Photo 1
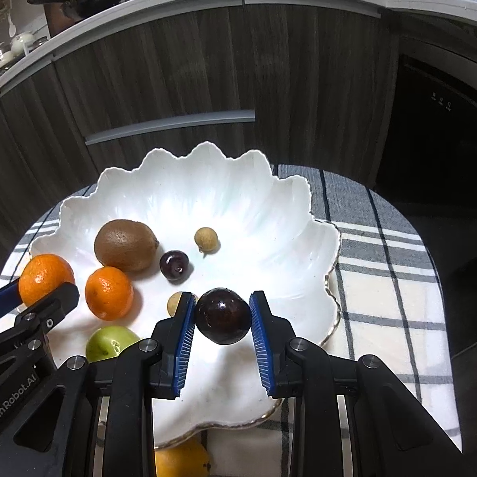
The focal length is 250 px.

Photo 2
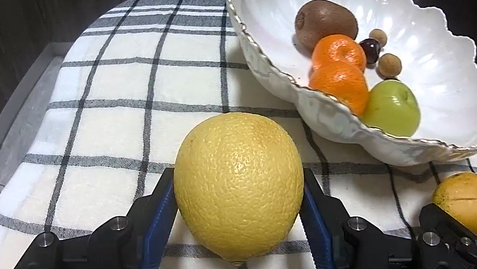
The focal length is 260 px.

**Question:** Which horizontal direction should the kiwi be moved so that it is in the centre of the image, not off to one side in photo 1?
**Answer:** right

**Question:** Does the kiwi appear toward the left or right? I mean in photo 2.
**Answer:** right

